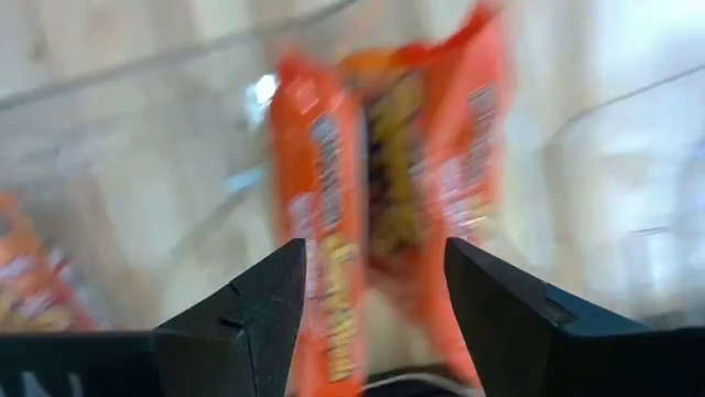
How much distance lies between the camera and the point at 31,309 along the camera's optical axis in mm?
201

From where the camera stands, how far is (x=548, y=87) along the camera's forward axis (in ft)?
0.73

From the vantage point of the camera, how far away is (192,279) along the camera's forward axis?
0.24 m

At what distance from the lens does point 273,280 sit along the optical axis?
0.08 m

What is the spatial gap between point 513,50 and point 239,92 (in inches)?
6.57

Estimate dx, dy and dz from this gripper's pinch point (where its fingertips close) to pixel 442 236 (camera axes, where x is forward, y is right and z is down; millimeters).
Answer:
(21, 23, -4)

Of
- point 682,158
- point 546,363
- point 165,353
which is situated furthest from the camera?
point 682,158

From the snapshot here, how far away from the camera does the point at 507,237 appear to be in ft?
0.81

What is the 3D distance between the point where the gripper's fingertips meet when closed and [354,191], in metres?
0.02

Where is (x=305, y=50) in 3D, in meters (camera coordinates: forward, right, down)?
(0.208, -0.026, -0.086)

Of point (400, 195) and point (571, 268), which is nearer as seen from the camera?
point (400, 195)

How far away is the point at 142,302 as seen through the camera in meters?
0.24

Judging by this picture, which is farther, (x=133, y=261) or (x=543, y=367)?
(x=133, y=261)

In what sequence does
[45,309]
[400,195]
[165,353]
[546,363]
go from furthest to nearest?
[45,309], [400,195], [546,363], [165,353]

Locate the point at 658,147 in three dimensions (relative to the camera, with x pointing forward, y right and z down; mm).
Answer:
(234, 204, -33)

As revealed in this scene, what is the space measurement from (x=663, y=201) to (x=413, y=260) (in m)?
0.22

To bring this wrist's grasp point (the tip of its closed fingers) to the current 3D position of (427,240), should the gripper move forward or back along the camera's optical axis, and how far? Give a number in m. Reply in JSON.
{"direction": "forward", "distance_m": 0.024}

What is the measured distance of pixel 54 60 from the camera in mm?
201

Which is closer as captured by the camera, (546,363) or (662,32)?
(546,363)

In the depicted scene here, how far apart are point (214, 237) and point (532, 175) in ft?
0.70

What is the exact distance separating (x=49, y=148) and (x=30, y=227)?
0.157ft

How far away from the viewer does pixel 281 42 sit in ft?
0.68

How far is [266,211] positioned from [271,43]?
100 mm

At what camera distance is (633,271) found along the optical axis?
0.26 meters

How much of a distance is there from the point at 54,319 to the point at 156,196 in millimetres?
91

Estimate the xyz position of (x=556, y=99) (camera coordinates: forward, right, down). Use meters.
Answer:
(0.224, 0.131, -0.062)

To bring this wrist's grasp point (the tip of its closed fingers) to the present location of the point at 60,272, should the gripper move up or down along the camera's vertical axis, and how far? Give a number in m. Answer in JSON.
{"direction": "down", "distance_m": 0.027}
